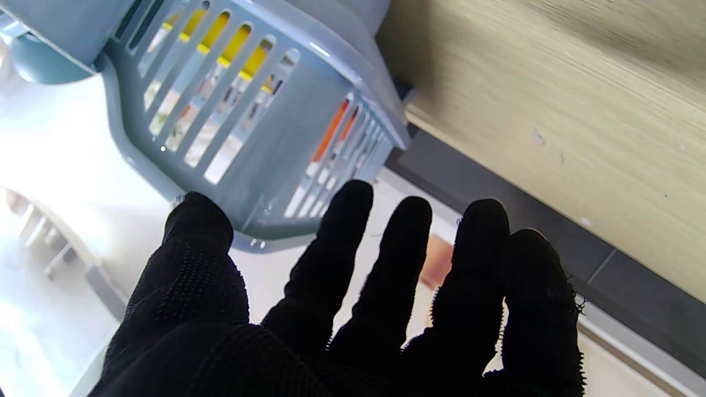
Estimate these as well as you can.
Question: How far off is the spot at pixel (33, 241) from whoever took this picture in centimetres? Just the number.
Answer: 85

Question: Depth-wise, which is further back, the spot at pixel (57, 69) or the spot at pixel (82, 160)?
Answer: spot at pixel (82, 160)

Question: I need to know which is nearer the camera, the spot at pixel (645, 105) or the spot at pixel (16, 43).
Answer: spot at pixel (645, 105)

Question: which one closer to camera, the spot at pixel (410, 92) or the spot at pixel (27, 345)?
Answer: spot at pixel (410, 92)

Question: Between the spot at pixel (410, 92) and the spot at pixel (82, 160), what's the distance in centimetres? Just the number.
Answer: 91

